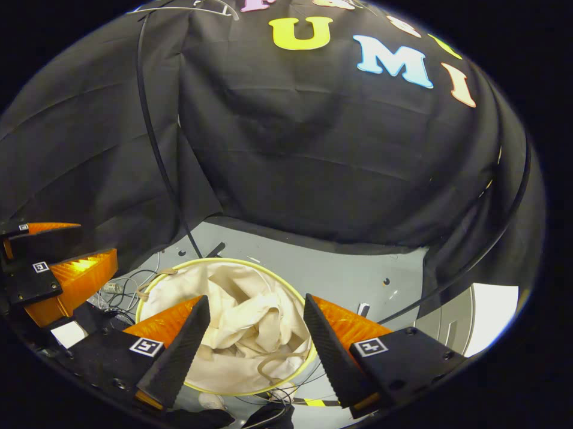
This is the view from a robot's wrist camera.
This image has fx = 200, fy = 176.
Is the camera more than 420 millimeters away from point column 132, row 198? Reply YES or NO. YES.
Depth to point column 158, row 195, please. Somewhere near 689 millimeters.
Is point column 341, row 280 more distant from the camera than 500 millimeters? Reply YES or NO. YES.
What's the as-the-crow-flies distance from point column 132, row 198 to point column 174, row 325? ~758 millimeters
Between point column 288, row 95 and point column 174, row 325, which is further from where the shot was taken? Point column 288, row 95 is further away.
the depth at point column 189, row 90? 614 millimeters from the camera.
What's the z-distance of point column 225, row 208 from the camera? I'd estimate 1027 millimeters.
